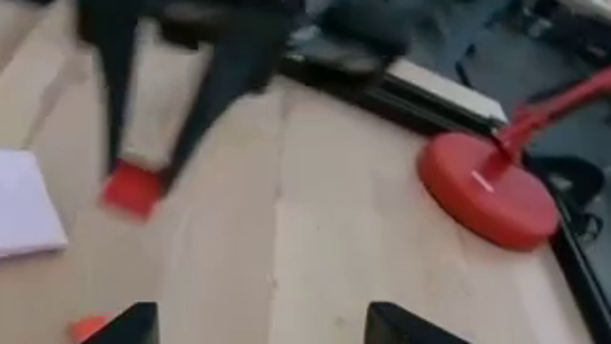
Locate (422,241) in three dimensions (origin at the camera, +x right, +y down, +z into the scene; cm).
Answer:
(9.8, 6.1, 55.1)

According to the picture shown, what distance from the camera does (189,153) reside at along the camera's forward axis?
0.24 meters

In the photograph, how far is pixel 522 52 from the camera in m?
4.20

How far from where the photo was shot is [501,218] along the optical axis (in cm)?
60.1

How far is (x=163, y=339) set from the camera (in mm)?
343

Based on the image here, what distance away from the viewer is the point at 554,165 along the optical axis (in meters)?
0.73

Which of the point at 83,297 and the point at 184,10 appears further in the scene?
the point at 83,297

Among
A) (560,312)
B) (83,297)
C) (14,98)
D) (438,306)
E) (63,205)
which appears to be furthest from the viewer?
(560,312)

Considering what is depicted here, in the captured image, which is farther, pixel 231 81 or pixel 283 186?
pixel 283 186

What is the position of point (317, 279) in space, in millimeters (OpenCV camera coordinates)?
(8, 78, 448)

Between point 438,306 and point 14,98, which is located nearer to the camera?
point 14,98

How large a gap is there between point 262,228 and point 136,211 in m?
0.25

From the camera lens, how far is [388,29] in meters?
0.26

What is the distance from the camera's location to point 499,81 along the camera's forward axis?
11.660ft

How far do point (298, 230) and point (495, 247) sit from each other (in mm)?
221

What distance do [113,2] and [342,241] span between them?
0.31 m

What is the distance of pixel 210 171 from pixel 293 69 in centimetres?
21.6

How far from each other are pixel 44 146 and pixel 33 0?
16.3cm

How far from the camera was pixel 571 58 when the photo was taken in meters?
4.56

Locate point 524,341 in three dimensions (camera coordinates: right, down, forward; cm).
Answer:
(17.1, 13.5, 51.6)

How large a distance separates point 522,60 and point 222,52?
13.391 feet

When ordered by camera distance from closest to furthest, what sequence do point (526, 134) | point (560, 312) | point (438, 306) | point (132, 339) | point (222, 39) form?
point (132, 339) → point (222, 39) → point (438, 306) → point (560, 312) → point (526, 134)

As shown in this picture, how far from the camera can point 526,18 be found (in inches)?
186.42
